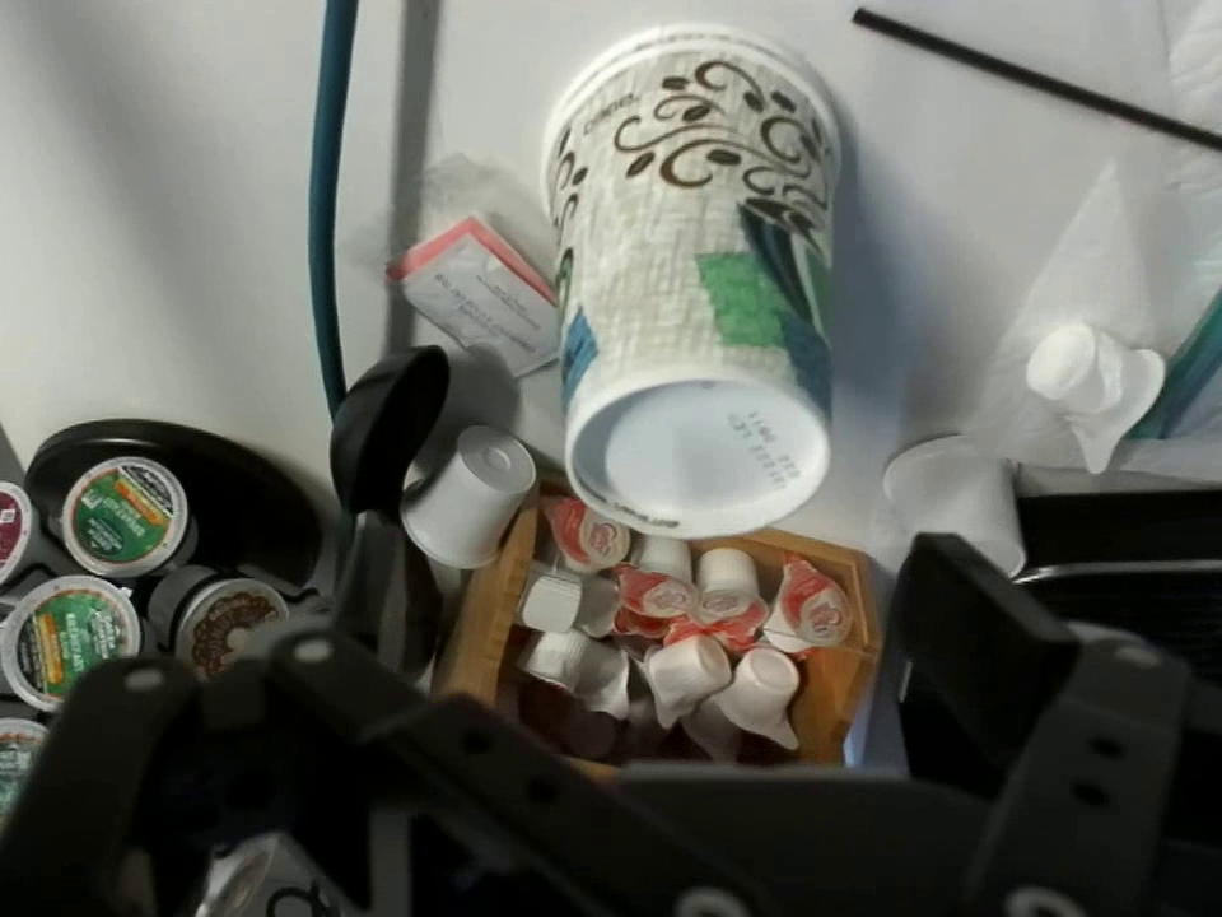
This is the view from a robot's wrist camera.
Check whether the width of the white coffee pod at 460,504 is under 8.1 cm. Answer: Yes
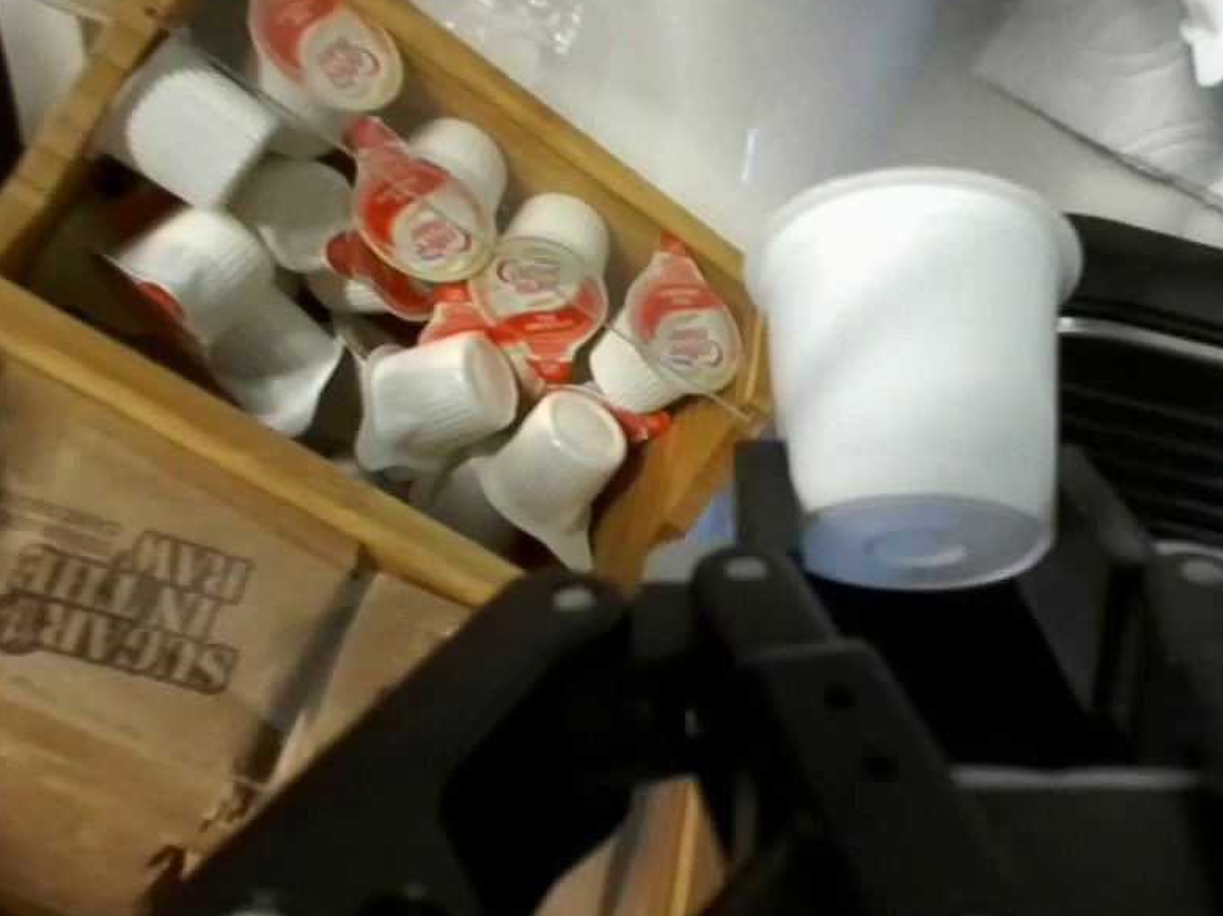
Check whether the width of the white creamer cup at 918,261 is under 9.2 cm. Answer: Yes
